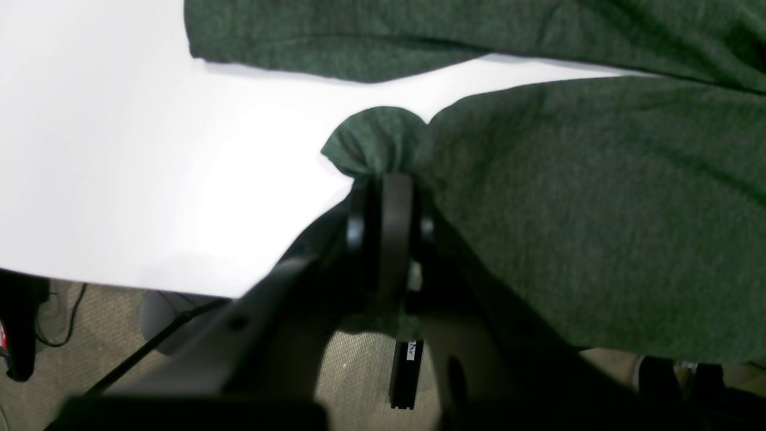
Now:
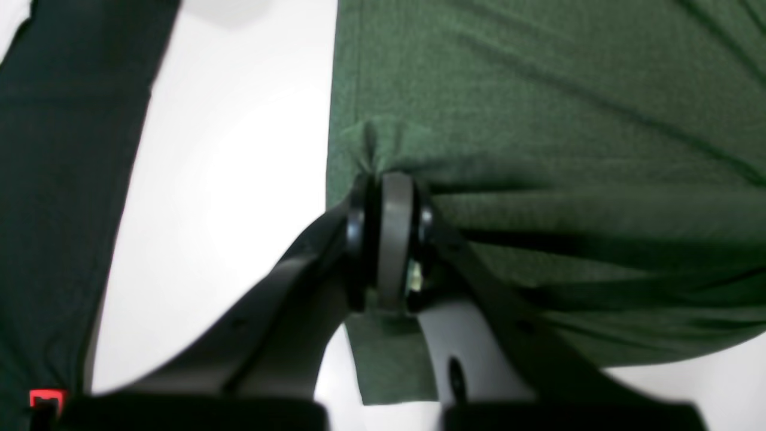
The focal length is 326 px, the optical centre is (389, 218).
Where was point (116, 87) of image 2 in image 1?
out of view
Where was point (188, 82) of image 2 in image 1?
out of view
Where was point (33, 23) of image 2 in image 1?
out of view
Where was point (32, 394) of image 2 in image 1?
out of view
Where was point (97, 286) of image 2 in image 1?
out of view
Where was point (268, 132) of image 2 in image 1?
out of view
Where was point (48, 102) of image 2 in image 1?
out of view
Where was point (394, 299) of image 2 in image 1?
on the gripper
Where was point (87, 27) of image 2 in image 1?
out of view
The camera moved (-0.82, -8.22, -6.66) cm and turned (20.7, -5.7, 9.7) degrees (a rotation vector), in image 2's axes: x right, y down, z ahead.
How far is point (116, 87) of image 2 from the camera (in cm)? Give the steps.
In image 1: out of view, so can't triangulate
Depth by eye ≈ 25.7 cm
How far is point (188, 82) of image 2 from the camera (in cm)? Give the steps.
In image 1: out of view, so can't triangulate
Depth by eye ≈ 26.1 cm
